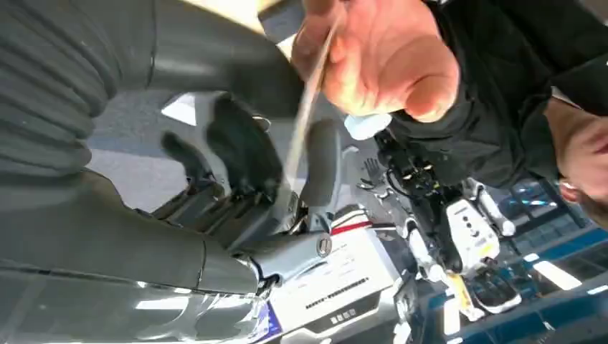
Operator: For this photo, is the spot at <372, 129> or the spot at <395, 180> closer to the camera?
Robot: The spot at <372, 129>.
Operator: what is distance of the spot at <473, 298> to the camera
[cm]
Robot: 173 centimetres.
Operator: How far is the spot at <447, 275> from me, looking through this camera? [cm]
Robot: 169 centimetres.
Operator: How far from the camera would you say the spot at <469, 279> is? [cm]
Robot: 174 centimetres.
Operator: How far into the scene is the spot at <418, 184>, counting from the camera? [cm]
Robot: 187 centimetres.
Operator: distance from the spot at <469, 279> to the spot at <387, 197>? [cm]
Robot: 64 centimetres.
